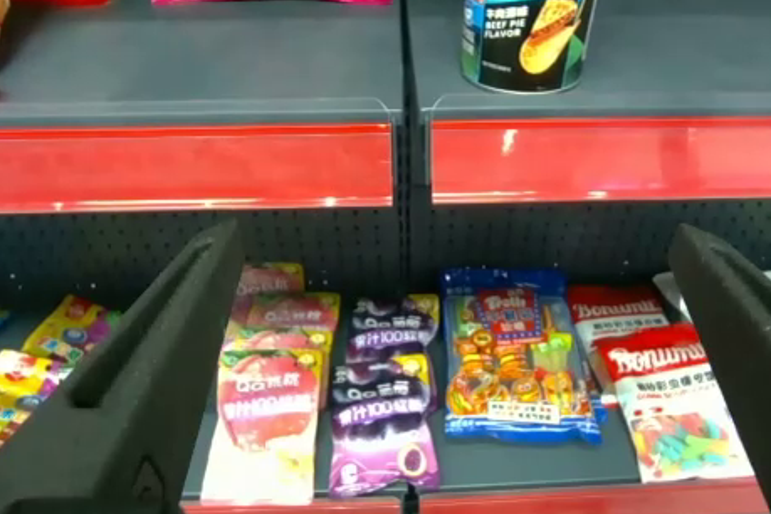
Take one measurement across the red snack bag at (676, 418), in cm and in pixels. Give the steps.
True span ≈ 16.3 cm
Edge pixels: (646, 330), (697, 476)
Span in the image = √((697 − 646)² + (476 − 330)²) = 155 px
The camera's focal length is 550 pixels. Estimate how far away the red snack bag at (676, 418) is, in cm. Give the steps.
Depth = focal length × true span / span in the image = 550 × 16.3 / 155 = 57.8 cm
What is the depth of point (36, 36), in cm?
34.2
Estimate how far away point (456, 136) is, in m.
0.257
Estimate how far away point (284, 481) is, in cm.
53.9
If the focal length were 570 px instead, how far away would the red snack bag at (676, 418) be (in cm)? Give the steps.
Depth = focal length × true span / span in the image = 570 × 16.3 / 155 = 59.9 cm
